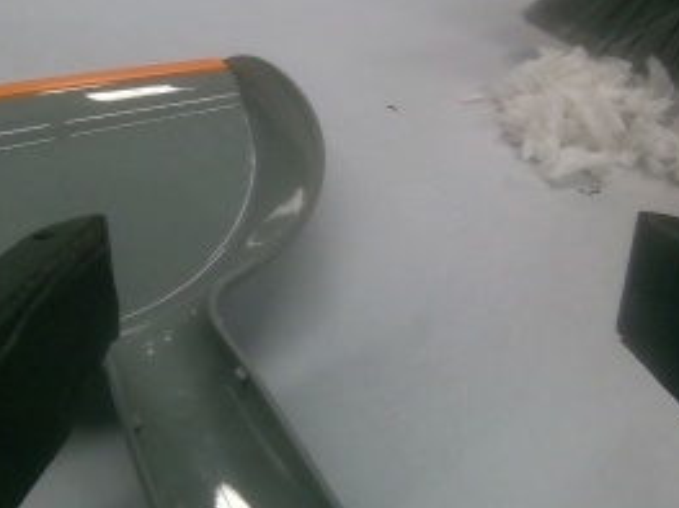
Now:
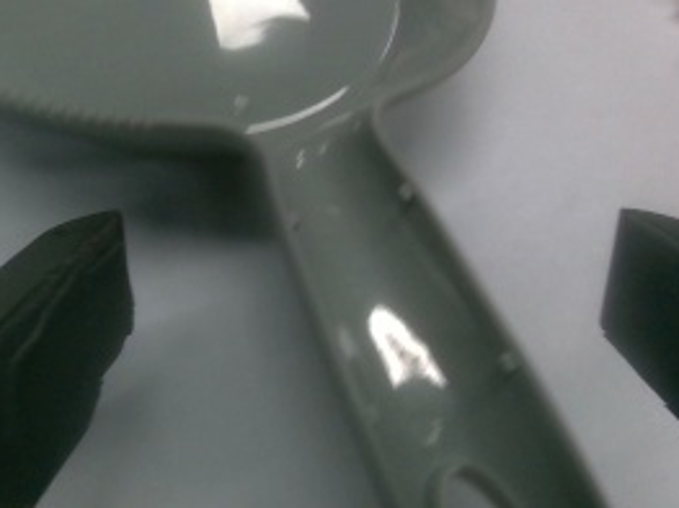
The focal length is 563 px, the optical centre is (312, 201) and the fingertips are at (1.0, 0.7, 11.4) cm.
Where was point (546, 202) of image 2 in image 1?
[401, 332]
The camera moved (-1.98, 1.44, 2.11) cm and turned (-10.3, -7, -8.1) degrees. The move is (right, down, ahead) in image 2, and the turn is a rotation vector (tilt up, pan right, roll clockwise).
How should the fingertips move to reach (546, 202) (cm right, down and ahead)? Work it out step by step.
Same point in image 1: (401, 332)
Lens distortion: small
Corrected for the turn = (401, 332) rotated by (10.3, 7, 8.1) degrees = (457, 247)
Parallax in x = 457 − 546 = -89 px
Pixels from centre = 457 − 312 = 145 px
Depth = (focal length × move right − pixels from centre × move ahead) / parallax = (563 × (-1.98) − 145 × 2.11) / (-89) = (-1114.74 − 305.95) / (-89) = -1420.69 / (-89) = 16.0 cm
Right of the camera = (x − centre x) × depth / focal length = (546 − 312) × 16.0 / 563 = 6.7 cm
Down from the camera = (y − centre y) × depth / focal length = (202 − 201) × 16.0 / 563 = 0.0 cm
Offset = (right, down, depth) − fingertips = (6.7, 0.0, 16.0) − (1.0, 0.7, 11.4) = (5.7, -0.7, 4.6) cm
Between the fingers? no
